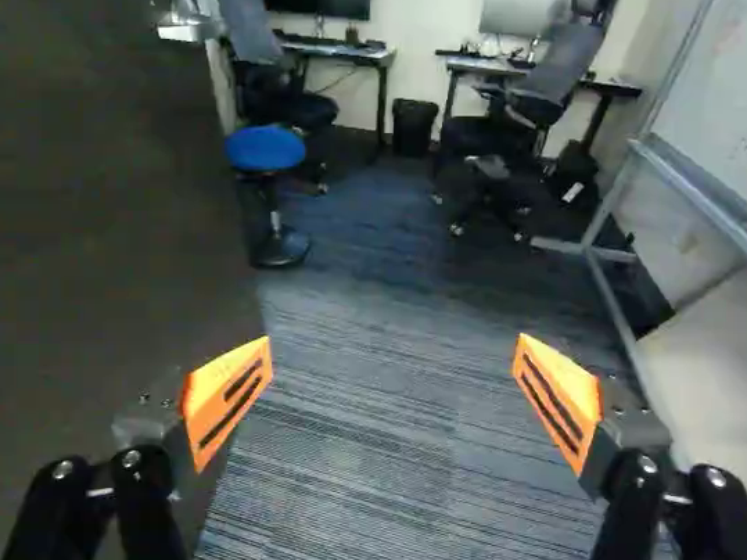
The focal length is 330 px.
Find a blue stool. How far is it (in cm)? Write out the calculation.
Location: (262, 151)
Opposite edges: (259, 126), (292, 265)
Size in pixels = sqrt((292 - 259)**2 + (265 - 126)**2) = 143 px
Actual size ~ 61.2 cm
Depth = focal length * actual size / size in pixels = 330 * 61.2 / 143 = 141.2 cm
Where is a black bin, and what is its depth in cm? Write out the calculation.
Location: (413, 115)
Opposite edges: (394, 126), (431, 131)
Size in pixels = sqrt((431 - 394)**2 + (131 - 126)**2) = 37 px
Actual size ~ 32.0 cm
Depth = focal length * actual size / size in pixels = 330 * 32.0 / 37 = 285.4 cm
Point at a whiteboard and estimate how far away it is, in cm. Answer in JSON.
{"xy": [736, 112], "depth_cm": 96.0}
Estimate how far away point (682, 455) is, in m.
1.015
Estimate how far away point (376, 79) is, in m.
2.859
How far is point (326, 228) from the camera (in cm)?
192.6
